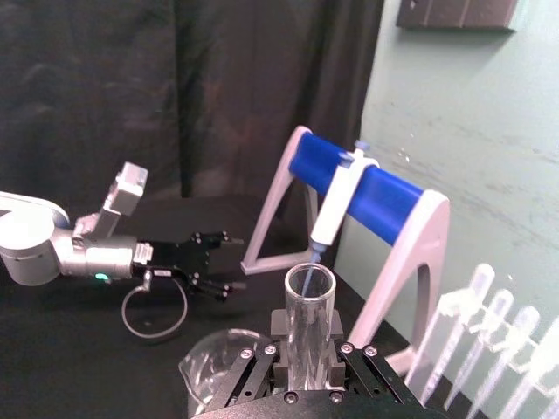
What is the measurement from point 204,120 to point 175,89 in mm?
101

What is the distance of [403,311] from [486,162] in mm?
458

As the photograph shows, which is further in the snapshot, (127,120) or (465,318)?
(127,120)

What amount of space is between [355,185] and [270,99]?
0.510 metres

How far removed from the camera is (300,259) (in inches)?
27.55

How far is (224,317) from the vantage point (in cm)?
53.3

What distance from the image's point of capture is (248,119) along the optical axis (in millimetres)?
870

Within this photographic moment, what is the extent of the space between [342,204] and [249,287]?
0.264 metres

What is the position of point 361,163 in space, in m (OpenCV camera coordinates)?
(0.101, -0.057, 0.420)

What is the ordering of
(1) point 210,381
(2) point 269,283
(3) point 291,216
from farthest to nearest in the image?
(3) point 291,216, (2) point 269,283, (1) point 210,381

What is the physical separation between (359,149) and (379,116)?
1.806ft

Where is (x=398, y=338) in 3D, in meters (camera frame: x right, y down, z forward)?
(0.191, 0.204, 0.545)

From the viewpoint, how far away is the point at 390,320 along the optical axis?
3.249 feet

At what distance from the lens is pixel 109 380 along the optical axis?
41.3 centimetres

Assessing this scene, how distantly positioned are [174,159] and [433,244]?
2.129 ft

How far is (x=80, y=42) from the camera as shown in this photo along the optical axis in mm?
650

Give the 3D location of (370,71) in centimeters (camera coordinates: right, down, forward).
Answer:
(23.7, -35.9, 88.3)

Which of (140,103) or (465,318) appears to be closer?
(465,318)

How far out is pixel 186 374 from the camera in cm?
30.8

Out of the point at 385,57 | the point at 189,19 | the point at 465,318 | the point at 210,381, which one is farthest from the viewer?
the point at 385,57

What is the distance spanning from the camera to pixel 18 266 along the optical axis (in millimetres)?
399

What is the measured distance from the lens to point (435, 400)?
0.447 metres

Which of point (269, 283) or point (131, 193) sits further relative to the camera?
point (269, 283)
